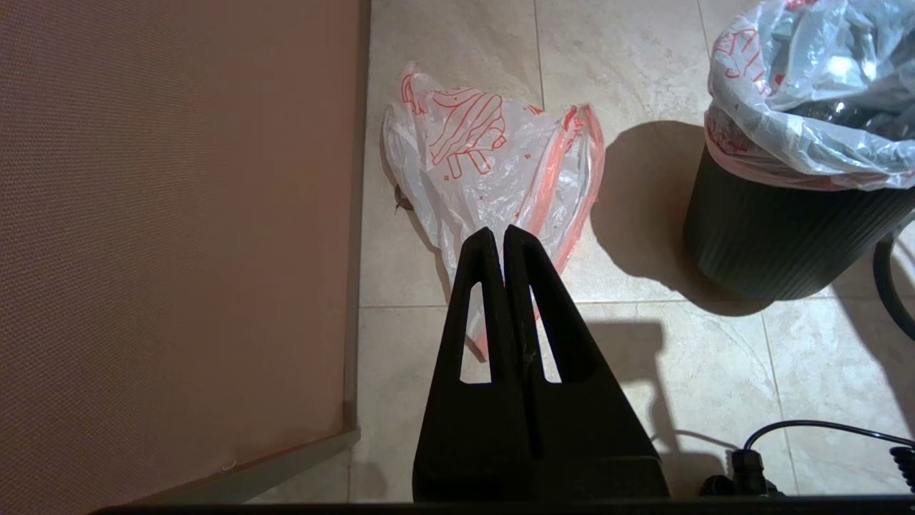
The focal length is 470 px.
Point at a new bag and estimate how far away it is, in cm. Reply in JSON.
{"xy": [493, 151], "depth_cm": 64.3}
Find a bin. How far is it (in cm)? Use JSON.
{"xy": [771, 237], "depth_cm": 51.9}
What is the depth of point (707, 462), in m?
0.649
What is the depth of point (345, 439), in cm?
59.2
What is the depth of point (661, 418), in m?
0.664
